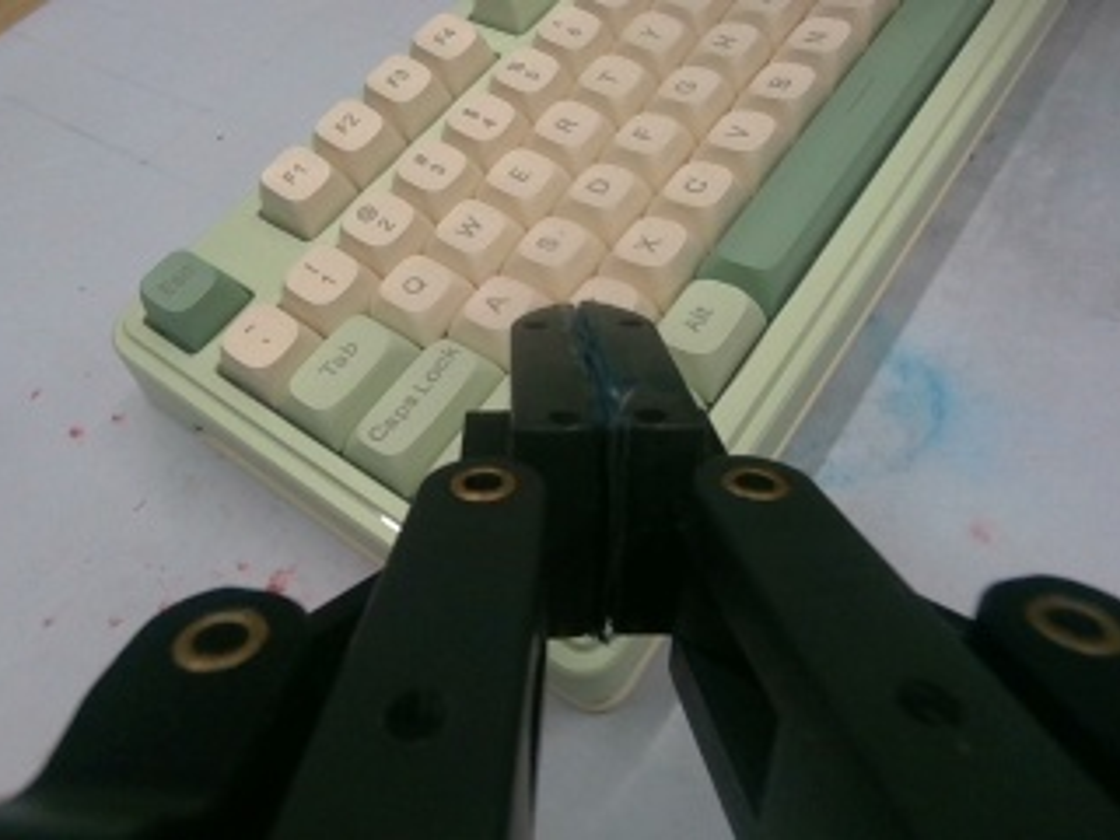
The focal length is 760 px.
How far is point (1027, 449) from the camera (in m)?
0.150
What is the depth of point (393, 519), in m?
0.142
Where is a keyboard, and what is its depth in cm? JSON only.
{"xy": [547, 194], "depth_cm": 17.3}
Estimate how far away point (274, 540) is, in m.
0.173
